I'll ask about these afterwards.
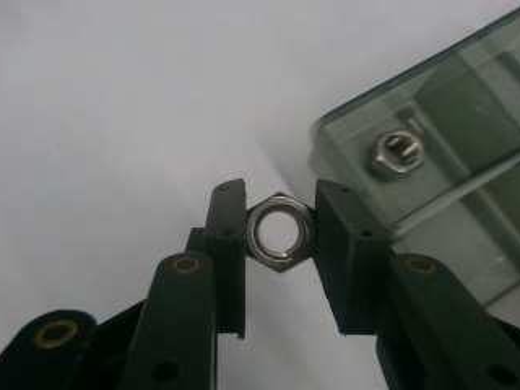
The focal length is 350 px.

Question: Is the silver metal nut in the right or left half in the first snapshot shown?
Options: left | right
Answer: right

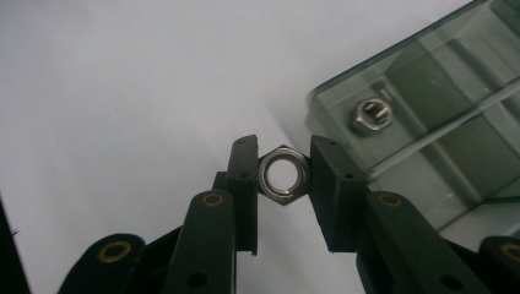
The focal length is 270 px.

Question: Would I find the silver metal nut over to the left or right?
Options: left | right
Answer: right

